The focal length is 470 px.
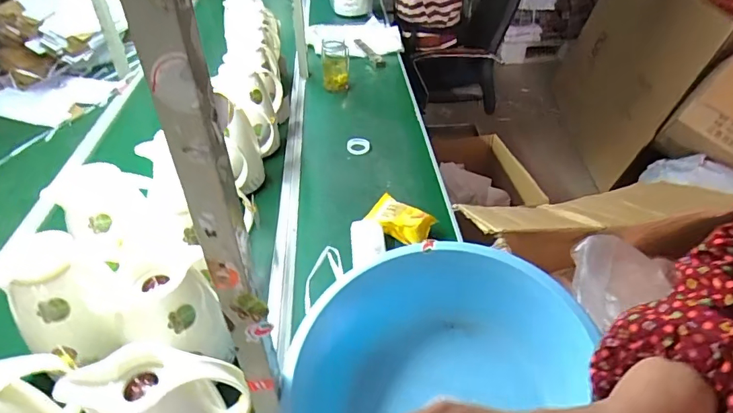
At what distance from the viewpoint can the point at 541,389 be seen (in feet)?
2.18

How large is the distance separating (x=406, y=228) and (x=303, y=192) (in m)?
0.39

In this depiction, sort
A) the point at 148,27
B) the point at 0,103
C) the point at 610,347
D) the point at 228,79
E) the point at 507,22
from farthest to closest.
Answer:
the point at 507,22 → the point at 0,103 → the point at 228,79 → the point at 610,347 → the point at 148,27

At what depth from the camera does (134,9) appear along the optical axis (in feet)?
0.89

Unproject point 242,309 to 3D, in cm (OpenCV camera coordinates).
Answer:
(-11.9, 9.9, 45.3)

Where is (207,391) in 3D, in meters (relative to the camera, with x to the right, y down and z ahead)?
(-0.205, 0.238, 0.606)

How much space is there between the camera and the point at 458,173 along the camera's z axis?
2.76m

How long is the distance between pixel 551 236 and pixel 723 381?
0.78 m

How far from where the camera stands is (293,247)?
1074 millimetres

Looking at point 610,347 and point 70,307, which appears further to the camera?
point 70,307

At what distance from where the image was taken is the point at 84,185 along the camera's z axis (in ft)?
2.73

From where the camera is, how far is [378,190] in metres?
1.34

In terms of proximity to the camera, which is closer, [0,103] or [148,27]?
[148,27]

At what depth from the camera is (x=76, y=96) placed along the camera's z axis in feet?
6.16

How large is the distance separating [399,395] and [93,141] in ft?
2.22

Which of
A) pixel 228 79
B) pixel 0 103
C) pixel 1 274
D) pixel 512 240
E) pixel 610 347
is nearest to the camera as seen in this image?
pixel 610 347

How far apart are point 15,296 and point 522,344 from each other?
711 millimetres

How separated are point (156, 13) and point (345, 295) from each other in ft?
1.50

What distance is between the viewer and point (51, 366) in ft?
1.91

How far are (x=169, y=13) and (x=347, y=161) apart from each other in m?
1.20

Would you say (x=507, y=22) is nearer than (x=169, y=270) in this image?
No

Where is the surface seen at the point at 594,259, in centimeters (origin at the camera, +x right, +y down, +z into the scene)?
(40.7, 9.5, 84.0)

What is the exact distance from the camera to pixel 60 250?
2.268 ft
